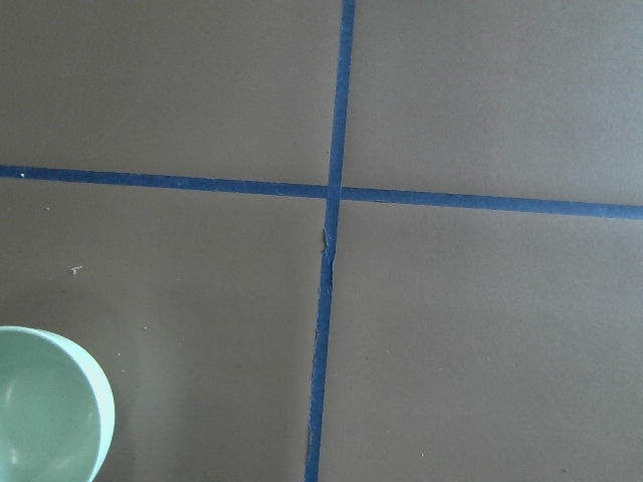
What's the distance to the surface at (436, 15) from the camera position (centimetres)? 36.4
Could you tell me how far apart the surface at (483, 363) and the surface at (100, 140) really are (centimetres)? 34.6
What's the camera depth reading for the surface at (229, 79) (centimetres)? 37.1
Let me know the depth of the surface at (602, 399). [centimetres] 34.3
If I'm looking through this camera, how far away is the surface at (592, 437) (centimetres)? 34.1
